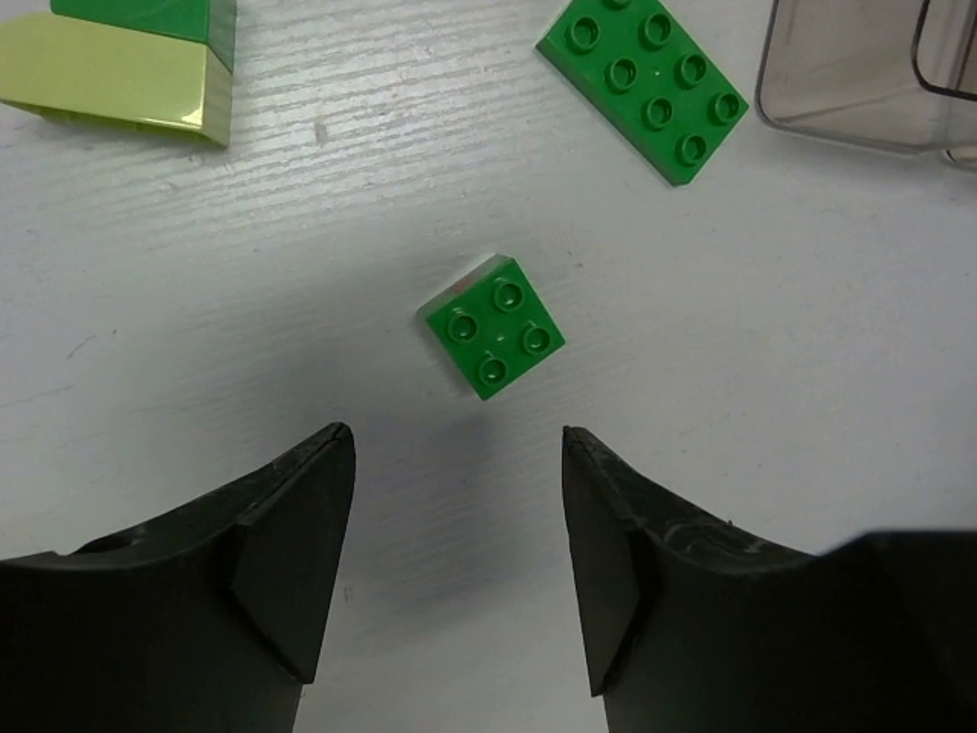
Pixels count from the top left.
Q1. Which is horizontally closer to the right edge of the image, the yellow-green lego @ (66, 67) or the green lego @ (629, 57)?
A1. the green lego

Q2. In the camera view, does sliding the green lego @ (629, 57) away from the yellow-green lego @ (66, 67) mean moving it right or left?
A2. right

